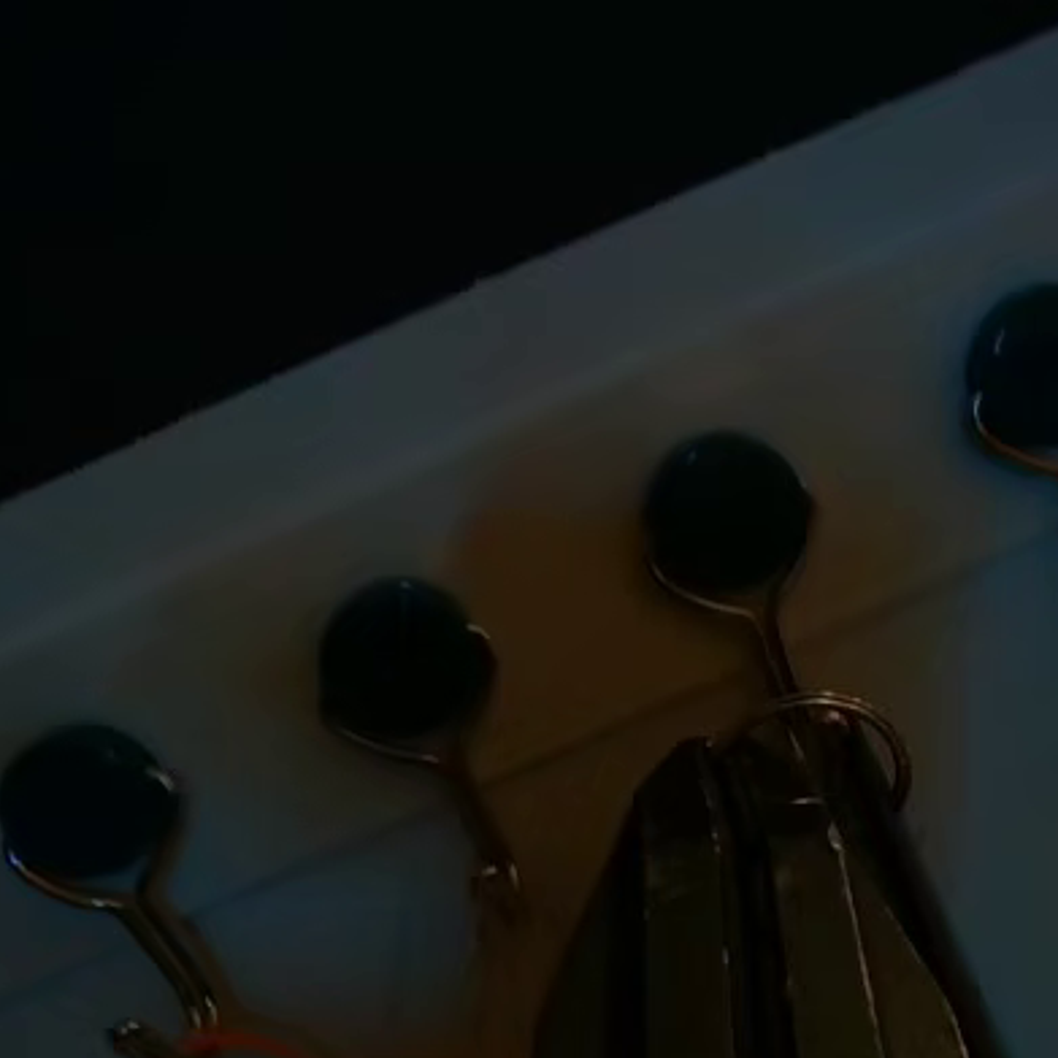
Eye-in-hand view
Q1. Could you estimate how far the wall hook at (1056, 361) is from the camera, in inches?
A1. 5 inches.

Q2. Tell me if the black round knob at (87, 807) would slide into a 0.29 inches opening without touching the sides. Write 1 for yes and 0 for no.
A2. 0

